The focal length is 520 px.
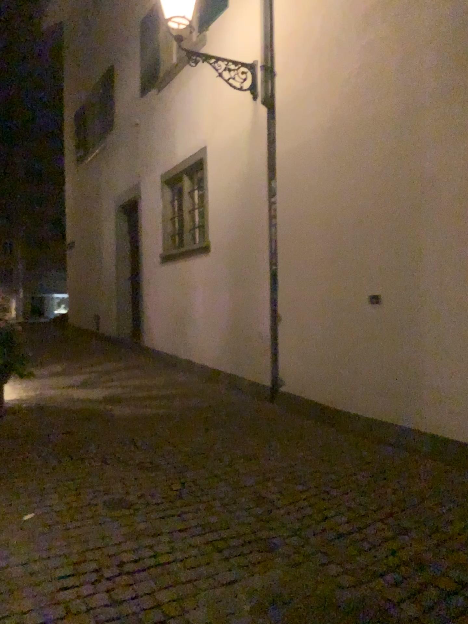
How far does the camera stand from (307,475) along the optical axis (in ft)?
12.3

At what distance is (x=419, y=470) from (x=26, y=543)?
2.58 meters

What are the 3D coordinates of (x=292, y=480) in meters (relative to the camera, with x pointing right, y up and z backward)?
(0.42, -1.23, -3.66)

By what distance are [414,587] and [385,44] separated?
13.1 feet

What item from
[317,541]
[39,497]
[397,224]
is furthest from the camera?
[397,224]

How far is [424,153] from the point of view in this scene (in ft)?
13.3

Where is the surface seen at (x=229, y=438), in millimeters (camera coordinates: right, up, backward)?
(-34, -1166, -4570)

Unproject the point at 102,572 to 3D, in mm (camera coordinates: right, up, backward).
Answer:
(-626, -1282, -2508)

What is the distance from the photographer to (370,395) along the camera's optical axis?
458 cm

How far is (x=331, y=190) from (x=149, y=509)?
10.7ft

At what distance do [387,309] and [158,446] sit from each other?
7.36ft

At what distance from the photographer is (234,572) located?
2.54 m

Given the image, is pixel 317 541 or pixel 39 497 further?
pixel 39 497

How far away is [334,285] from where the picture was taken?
494cm

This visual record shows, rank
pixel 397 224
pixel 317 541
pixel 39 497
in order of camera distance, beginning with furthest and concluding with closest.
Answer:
pixel 397 224 > pixel 39 497 > pixel 317 541

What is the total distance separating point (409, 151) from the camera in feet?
13.7

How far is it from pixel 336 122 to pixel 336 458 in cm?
302

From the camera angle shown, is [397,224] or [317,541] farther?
[397,224]

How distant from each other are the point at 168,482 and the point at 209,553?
978mm

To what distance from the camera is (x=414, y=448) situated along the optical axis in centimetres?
407

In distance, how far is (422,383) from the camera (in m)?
4.11

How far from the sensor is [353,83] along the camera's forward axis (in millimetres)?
4684
